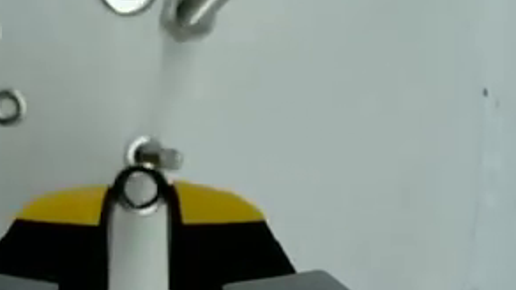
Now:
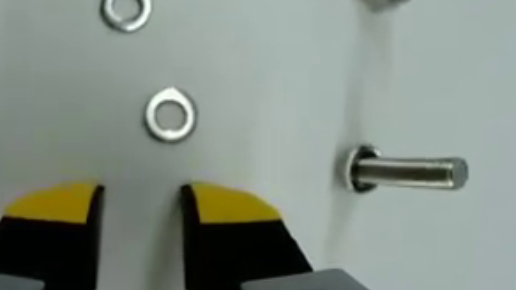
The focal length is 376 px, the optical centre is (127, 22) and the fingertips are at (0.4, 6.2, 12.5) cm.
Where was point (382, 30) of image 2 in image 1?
[188, 58]
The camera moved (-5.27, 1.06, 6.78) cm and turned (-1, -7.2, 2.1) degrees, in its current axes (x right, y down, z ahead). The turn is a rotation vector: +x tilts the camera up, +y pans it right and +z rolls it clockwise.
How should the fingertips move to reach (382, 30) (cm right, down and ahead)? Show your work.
Match in image 1: (188, 58)
Lens distortion: too large to triangulate
Depth ~ 14.1 cm
Right of the camera ~ 11.5 cm
Down from the camera ~ 0.4 cm
From the fingertips = (right, down, depth) - fingertips = (11.5, 0.4, 14.1) - (0.4, 6.2, 12.5) = (11.1, -5.8, 1.6) cm
Would closing now pinch that exact spot? no
